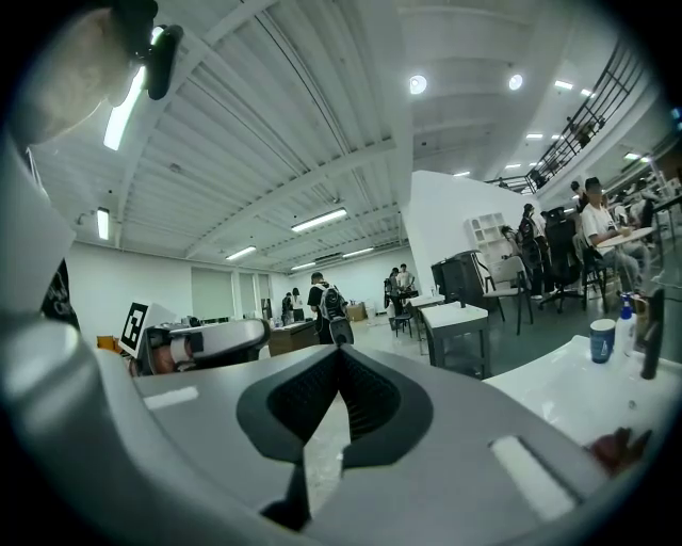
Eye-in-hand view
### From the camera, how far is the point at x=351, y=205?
333.1 cm.

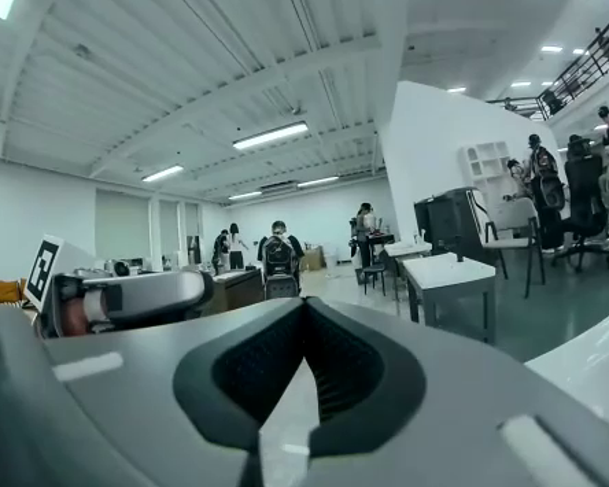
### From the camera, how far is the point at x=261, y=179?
489.8 cm.

